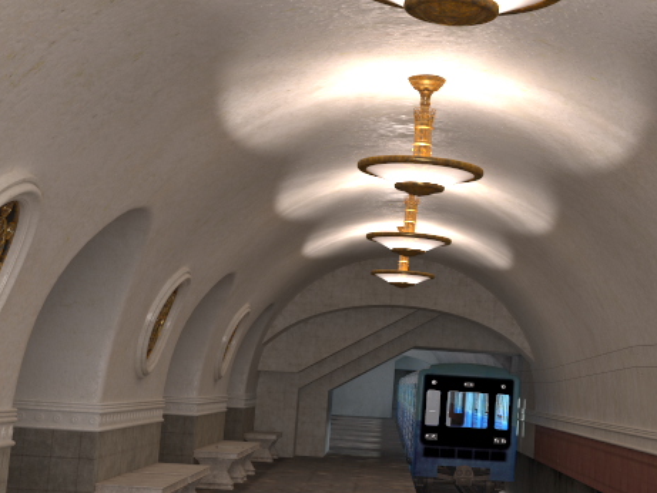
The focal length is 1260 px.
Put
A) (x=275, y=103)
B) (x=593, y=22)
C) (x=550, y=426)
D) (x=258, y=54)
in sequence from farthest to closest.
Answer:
(x=550, y=426), (x=275, y=103), (x=258, y=54), (x=593, y=22)

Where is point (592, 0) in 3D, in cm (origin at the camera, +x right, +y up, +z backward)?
(156, 146, -735)

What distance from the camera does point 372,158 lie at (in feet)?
32.0

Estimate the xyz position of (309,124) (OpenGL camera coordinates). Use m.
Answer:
(-0.16, 1.08, -11.31)

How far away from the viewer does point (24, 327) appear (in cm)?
898

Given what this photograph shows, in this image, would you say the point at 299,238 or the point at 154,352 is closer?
the point at 154,352

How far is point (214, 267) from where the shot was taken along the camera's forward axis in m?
15.0

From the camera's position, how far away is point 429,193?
997 cm

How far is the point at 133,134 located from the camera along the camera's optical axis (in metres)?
8.72

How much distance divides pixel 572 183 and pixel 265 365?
45.6 ft

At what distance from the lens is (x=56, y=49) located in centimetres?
662

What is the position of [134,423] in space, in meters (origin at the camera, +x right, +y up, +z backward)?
(-1.97, -1.82, -13.35)

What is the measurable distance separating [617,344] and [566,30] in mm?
7977

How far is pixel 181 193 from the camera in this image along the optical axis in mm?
11046

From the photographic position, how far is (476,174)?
988cm

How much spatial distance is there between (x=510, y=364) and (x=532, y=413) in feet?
17.8

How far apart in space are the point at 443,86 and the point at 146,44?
3.51 meters

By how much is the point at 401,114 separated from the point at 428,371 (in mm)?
15795

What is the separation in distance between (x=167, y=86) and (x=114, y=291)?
3741mm

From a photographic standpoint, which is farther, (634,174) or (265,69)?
(634,174)

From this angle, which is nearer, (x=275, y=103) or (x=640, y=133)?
(x=640, y=133)

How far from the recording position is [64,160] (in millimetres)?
8018

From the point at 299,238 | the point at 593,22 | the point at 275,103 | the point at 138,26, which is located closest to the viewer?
the point at 138,26
